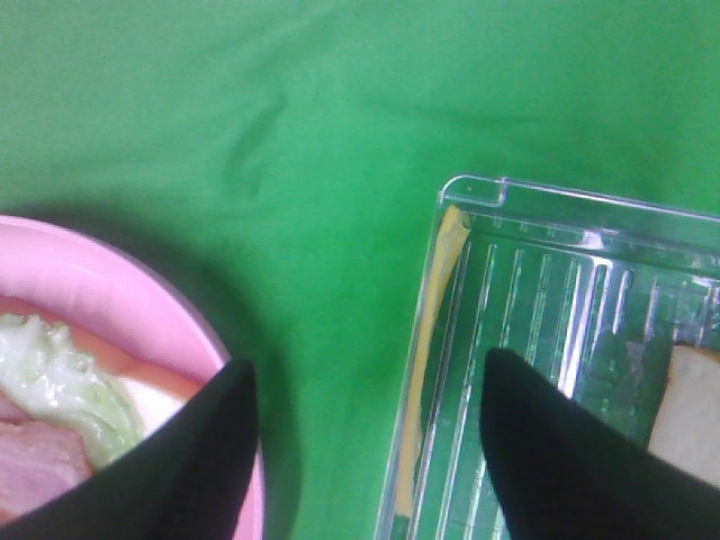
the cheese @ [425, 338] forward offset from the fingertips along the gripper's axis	9.7 cm
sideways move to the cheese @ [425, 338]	Right by 2.8 cm
